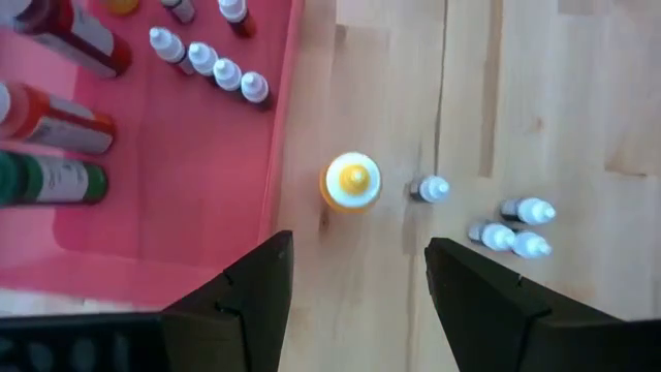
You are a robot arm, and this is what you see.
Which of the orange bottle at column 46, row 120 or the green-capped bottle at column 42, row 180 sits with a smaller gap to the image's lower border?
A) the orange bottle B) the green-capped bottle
B)

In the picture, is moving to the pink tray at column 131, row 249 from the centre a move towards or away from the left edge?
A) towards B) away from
A)

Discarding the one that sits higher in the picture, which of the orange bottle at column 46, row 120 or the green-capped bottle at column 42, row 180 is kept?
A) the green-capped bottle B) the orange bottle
A)

